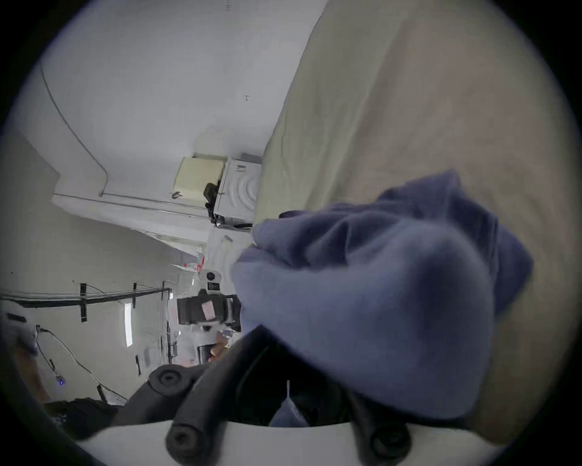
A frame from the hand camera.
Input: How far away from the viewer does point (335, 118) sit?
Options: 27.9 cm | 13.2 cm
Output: 13.2 cm
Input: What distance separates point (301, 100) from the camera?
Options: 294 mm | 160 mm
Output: 294 mm
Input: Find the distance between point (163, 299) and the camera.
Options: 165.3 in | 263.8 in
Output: 165.3 in
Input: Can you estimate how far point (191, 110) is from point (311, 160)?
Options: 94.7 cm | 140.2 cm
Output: 140.2 cm
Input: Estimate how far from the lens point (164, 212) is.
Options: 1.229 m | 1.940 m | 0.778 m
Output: 1.940 m
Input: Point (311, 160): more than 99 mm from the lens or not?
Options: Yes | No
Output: Yes
